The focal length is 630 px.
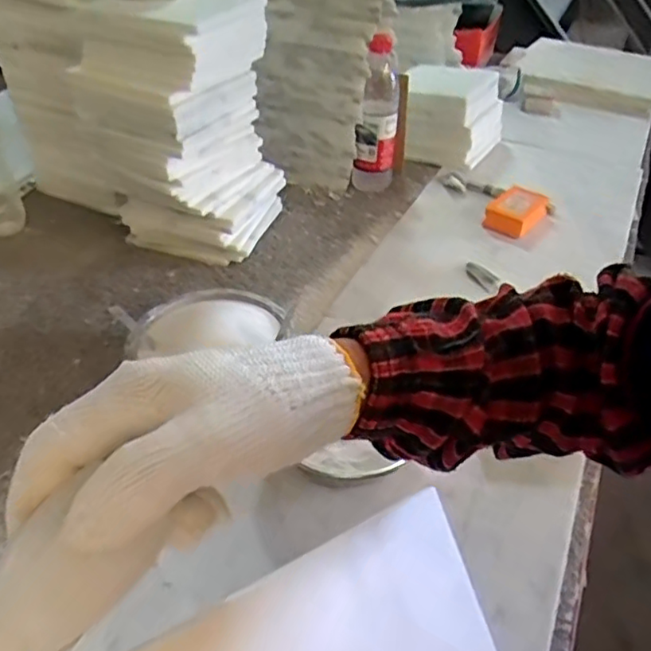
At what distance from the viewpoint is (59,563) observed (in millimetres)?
217

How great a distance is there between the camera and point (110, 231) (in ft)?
2.957

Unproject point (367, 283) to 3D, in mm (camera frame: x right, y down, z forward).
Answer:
(52, -52, 784)

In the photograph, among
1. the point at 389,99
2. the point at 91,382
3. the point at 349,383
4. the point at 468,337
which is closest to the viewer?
the point at 349,383

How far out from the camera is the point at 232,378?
24.9 cm

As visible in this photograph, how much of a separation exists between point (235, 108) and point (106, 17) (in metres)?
0.174

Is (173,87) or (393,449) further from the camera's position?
(173,87)

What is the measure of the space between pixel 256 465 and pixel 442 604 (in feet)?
0.709

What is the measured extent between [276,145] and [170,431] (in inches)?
34.75

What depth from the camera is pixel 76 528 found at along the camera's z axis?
0.717ft

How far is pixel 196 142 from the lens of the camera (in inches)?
29.40

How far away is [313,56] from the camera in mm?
900

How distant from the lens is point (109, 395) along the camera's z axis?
24.7 centimetres

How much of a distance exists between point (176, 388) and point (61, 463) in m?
0.052

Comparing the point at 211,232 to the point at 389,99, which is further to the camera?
the point at 389,99

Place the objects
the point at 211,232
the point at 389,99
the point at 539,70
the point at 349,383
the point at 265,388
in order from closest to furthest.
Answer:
the point at 265,388, the point at 349,383, the point at 211,232, the point at 389,99, the point at 539,70

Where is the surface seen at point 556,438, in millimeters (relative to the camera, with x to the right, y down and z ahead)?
(130, 63, 354)

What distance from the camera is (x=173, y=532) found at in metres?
0.252

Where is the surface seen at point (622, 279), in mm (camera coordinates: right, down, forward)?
(161, -25, 342)

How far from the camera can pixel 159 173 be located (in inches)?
29.49

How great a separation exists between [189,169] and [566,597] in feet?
1.911

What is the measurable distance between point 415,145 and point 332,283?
1.419 ft
